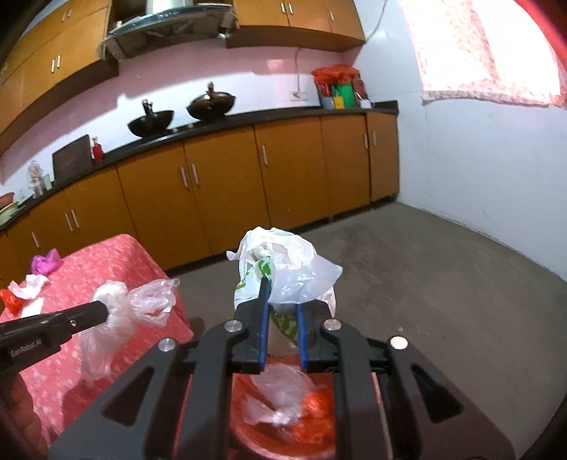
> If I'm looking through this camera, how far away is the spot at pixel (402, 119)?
1.370 m.
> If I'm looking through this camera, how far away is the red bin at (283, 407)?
0.326 m.
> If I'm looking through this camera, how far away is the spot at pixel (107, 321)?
0.124 m.
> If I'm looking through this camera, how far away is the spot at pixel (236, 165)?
1.102 m.
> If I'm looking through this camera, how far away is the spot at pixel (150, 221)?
1.008 m.
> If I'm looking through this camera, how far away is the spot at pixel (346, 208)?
1.495 m.
